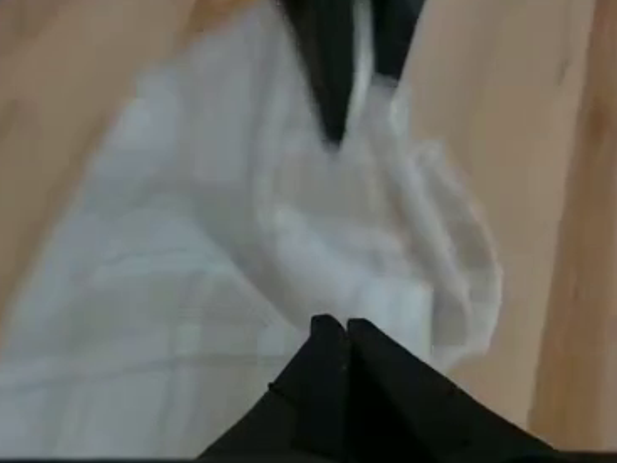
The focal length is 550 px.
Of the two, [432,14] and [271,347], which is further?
[432,14]

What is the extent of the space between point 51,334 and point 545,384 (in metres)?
0.220

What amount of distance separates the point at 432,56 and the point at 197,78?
0.430ft

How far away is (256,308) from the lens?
246mm

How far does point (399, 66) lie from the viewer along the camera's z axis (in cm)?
16.9

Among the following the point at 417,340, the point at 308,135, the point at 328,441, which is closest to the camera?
the point at 328,441

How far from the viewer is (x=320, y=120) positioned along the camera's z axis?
17.5cm

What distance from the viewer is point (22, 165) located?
12.16 inches

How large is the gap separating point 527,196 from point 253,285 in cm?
13.2

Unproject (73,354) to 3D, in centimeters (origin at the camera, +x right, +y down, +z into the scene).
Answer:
(-10.9, 5.7, 25.0)

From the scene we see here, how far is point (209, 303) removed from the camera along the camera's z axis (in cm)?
25.0

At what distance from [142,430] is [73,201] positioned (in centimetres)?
13.0

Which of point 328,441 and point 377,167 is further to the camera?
point 377,167

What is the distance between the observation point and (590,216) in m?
0.242

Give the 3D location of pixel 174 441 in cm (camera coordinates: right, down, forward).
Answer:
(-5.6, 8.8, 22.4)

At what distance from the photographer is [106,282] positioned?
263 mm

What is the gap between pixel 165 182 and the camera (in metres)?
0.285

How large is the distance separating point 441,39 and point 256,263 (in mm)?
160

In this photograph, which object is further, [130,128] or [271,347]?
[130,128]

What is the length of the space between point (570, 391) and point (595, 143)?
0.118 metres

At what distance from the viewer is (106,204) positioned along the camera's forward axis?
285 mm

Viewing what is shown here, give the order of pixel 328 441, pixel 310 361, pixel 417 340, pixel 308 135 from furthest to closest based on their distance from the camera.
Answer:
pixel 308 135, pixel 417 340, pixel 310 361, pixel 328 441

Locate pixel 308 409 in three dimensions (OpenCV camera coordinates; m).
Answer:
(0.000, 0.022, 0.068)
